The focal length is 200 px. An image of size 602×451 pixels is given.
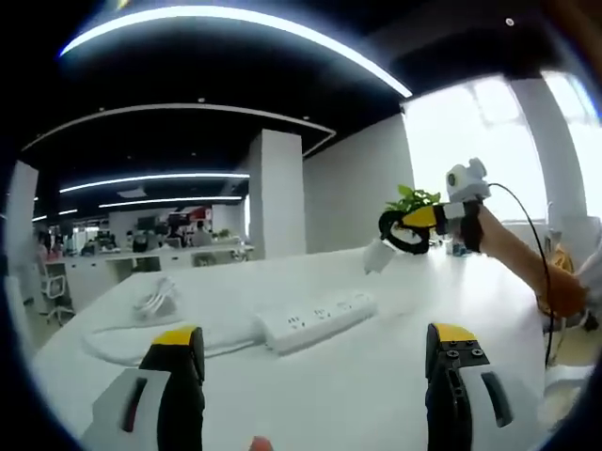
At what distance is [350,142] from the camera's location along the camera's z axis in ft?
9.80

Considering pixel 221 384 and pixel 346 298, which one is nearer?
pixel 221 384

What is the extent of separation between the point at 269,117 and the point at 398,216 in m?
3.11

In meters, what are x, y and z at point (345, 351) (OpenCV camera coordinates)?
(0.044, 0.144, 0.214)

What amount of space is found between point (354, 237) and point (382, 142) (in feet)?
5.02

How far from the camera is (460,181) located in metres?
0.25

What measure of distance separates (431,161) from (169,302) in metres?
2.61

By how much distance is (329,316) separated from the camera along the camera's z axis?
0.27 m

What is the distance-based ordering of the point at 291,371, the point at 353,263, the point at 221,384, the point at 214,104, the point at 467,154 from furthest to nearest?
1. the point at 214,104
2. the point at 467,154
3. the point at 353,263
4. the point at 291,371
5. the point at 221,384

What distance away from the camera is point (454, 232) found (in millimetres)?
248

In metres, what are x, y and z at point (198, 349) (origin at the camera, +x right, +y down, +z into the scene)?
(-0.058, 0.060, 0.079)

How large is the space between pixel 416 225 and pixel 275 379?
0.27 metres

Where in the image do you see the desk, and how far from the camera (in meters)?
(357, 366), 0.181 meters

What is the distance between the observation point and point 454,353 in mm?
61

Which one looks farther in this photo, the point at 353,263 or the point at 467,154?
the point at 467,154

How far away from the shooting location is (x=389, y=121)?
233.0cm

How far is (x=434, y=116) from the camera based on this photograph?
5.821 feet

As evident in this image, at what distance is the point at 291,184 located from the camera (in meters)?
3.07
